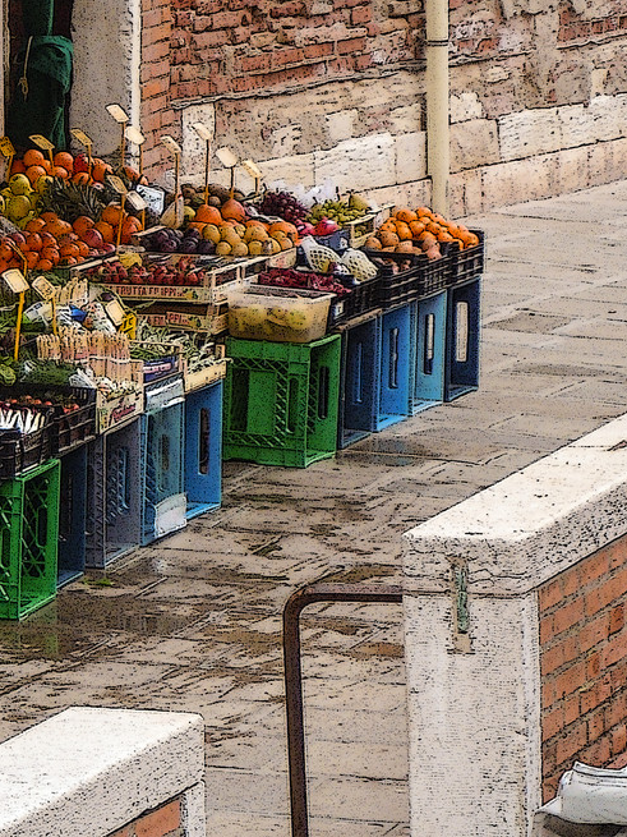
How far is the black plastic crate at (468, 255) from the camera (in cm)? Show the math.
Edges: (479, 230), (460, 285)
Physical size ≈ 23.5 cm
Size in the image = √((479 - 460)² + (285 - 230)²) = 58 px
Focal length ≈ 5540 px
Distance = focal length · physical size / size in the image = 5540 · 23.5 / 58 = 2244.7 cm
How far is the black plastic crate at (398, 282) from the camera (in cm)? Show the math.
Edges: (362, 284), (421, 284)
Physical size ≈ 22.7 cm
Size in the image = 421 - 362 = 59 px
Distance = focal length · physical size / size in the image = 5540 · 22.7 / 59 = 2131.5 cm
